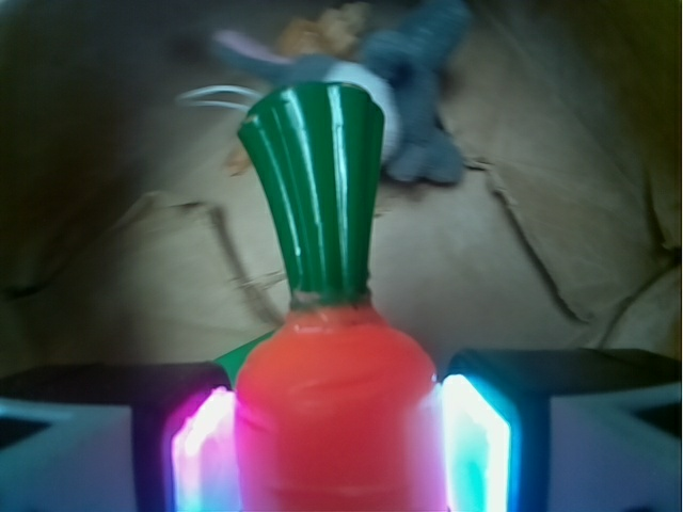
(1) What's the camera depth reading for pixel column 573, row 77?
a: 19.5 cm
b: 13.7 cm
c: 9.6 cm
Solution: b
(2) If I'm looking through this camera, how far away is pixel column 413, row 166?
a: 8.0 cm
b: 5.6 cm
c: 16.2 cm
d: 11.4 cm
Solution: d
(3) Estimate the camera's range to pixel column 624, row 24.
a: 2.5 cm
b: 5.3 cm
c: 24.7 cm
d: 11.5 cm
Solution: d
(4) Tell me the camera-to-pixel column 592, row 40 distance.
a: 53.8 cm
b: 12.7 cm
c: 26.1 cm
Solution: b
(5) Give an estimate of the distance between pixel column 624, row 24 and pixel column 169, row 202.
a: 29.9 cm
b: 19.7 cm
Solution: b
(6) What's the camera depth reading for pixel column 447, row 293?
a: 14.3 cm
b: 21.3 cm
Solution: a
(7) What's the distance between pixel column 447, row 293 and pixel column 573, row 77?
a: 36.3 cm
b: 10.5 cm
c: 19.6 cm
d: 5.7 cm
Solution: b
